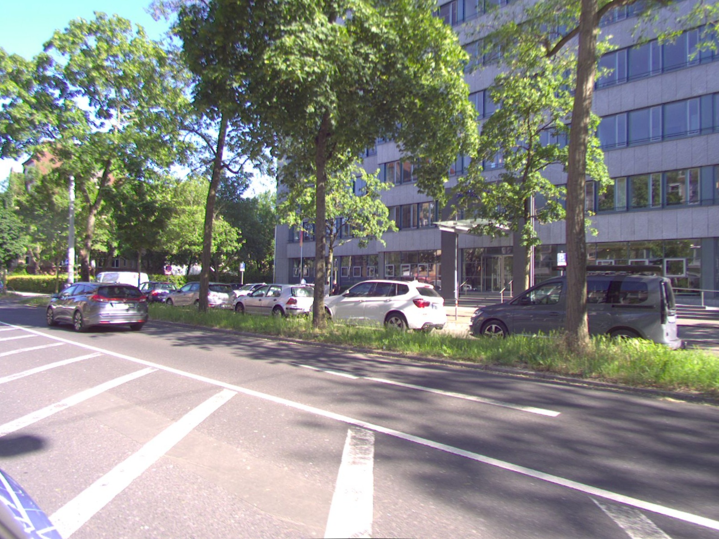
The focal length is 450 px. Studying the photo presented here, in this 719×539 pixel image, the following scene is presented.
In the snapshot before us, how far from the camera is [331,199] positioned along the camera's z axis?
26.7m

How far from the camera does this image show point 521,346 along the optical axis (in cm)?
893

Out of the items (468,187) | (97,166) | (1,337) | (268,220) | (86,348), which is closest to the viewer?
(86,348)

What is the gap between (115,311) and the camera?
12.0 meters

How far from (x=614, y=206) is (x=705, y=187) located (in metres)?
4.40

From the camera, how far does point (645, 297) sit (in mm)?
8743

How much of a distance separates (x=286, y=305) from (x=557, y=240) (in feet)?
66.0

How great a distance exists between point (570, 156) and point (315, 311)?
8.03m

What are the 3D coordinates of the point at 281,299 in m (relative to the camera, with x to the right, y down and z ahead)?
(-2.78, 1.04, 16.06)

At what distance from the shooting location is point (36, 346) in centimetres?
988

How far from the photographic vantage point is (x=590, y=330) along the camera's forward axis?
7.84 meters

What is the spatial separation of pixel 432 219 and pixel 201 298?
2135 centimetres

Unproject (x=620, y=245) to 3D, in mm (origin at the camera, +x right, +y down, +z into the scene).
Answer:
(17049, -1505, 28990)

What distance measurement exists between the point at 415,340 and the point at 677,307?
207 inches

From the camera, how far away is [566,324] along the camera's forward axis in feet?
31.4

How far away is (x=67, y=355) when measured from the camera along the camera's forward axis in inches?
345

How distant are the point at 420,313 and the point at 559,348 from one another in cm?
527

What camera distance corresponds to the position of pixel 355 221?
3013 centimetres

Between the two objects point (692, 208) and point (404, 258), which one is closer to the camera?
point (692, 208)

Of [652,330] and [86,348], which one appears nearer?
[652,330]

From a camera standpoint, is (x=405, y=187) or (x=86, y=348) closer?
(x=86, y=348)

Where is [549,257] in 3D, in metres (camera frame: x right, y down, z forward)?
(15.66, -1.00, 36.65)

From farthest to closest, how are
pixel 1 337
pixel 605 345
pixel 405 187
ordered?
pixel 405 187
pixel 1 337
pixel 605 345
